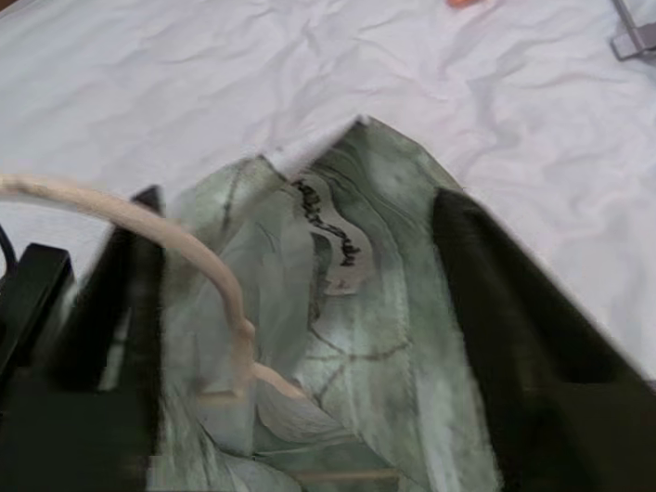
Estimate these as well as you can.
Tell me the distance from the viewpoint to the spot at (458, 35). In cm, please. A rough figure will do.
Maybe 69 centimeters.

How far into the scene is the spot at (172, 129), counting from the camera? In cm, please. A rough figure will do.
It's about 65 centimeters away.

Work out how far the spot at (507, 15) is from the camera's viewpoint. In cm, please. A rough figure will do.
70 centimeters.

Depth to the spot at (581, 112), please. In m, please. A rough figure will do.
Looks like 0.63 meters.

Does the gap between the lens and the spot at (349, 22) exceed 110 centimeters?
No.

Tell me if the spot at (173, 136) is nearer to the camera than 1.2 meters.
Yes.

